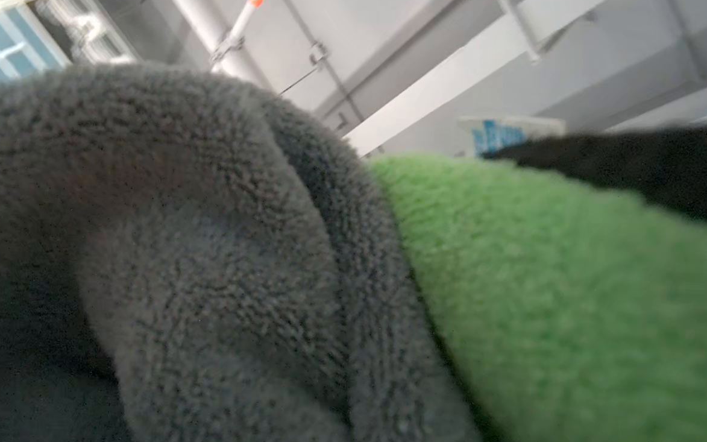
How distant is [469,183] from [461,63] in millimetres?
1740

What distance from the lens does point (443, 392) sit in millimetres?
65

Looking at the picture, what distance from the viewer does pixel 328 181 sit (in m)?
0.072

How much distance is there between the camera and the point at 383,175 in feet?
0.263

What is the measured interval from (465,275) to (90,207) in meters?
0.060

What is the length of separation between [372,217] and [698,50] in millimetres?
2036

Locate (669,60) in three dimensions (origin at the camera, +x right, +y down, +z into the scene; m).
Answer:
(1.101, -0.524, 1.711)

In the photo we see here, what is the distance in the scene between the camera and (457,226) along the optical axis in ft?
0.227

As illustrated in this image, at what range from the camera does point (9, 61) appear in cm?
55.1

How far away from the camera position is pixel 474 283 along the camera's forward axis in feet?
0.216

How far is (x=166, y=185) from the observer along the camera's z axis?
2.46 inches

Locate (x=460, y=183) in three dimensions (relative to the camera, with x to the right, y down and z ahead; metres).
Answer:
(0.017, -0.006, 0.073)

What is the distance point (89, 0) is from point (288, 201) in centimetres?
81.1

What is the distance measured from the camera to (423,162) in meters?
0.080

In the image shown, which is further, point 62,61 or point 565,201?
point 62,61

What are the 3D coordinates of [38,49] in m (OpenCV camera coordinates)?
(-0.495, -0.252, 0.584)

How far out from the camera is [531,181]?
0.227 feet

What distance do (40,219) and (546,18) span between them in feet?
5.506

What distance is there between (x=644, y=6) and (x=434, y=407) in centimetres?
200.4
